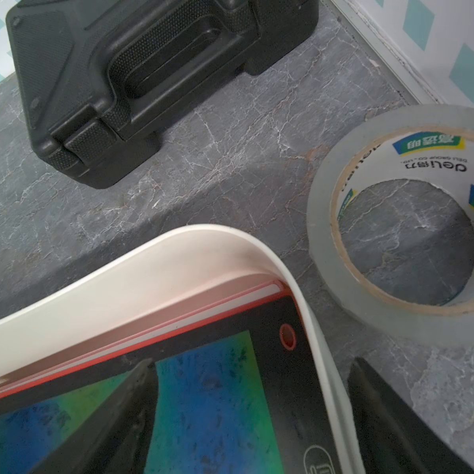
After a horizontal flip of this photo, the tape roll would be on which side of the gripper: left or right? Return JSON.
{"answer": "left"}
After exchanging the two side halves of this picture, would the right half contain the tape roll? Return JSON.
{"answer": "no"}
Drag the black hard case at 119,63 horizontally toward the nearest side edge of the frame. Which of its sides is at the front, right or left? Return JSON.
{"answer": "left"}
